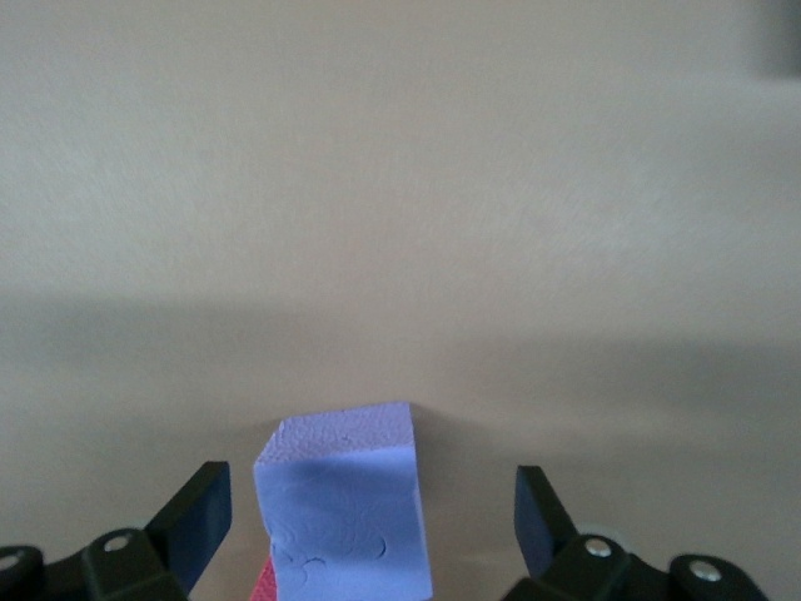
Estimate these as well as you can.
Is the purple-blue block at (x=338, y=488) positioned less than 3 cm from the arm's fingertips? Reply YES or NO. YES.
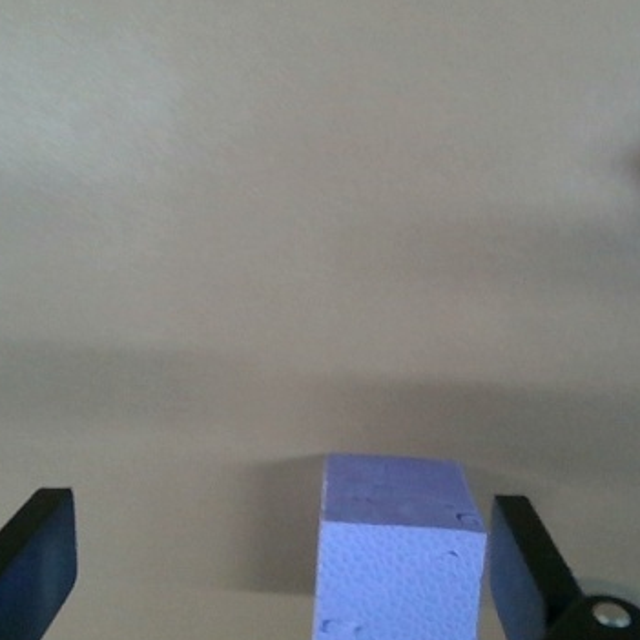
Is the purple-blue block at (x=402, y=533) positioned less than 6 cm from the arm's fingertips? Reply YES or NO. NO.
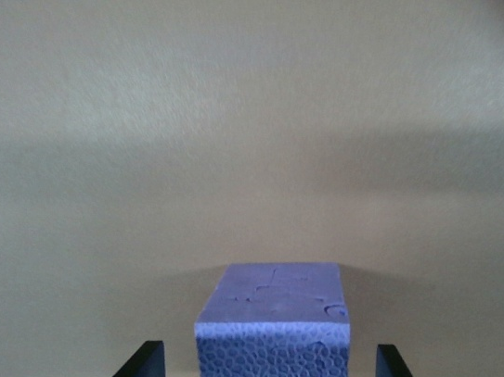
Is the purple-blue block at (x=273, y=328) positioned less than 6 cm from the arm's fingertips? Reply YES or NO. YES.
